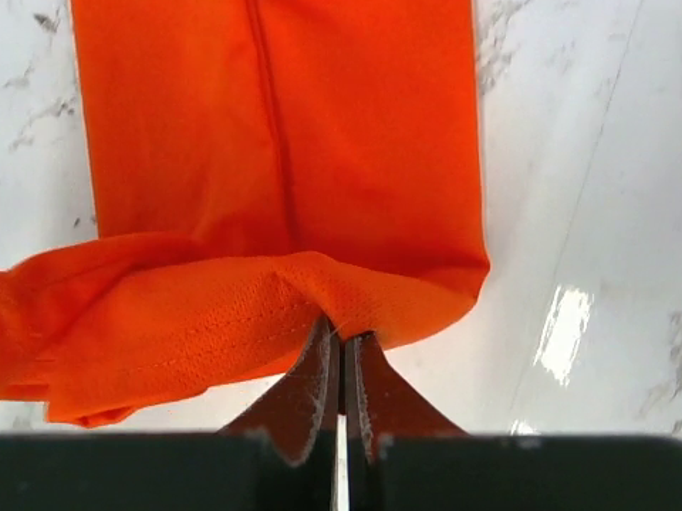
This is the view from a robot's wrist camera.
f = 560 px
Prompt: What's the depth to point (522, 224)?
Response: 10.2 inches

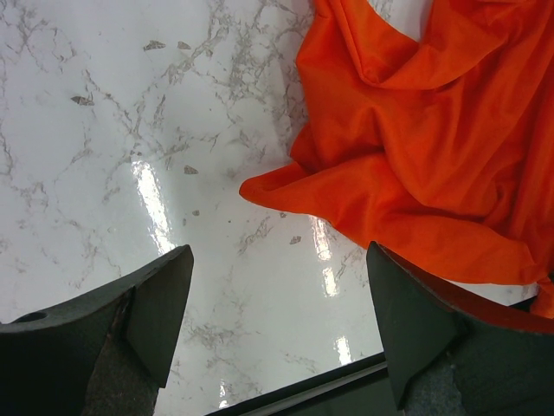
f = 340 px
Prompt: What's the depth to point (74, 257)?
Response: 10.0 inches

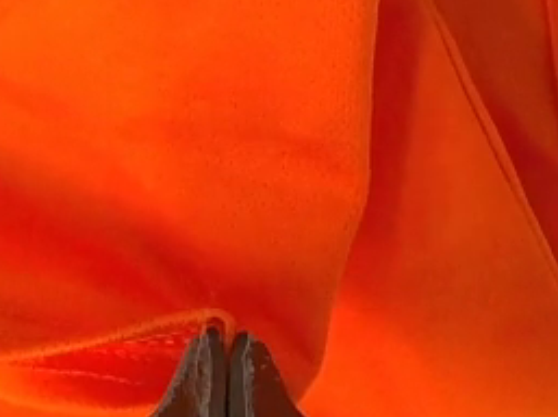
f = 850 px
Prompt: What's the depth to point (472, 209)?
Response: 7.7 inches

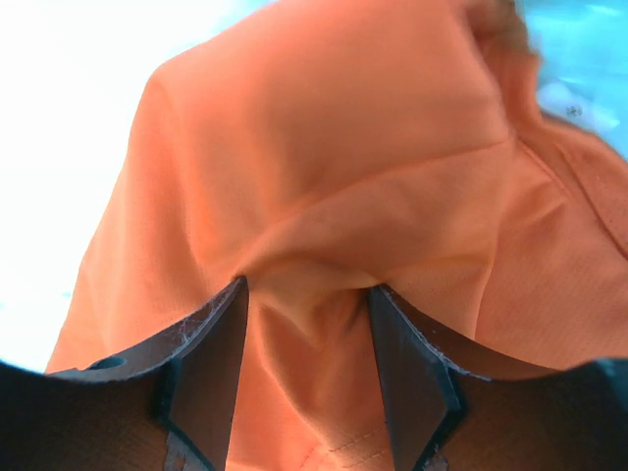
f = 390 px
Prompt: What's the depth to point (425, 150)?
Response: 5.1 inches

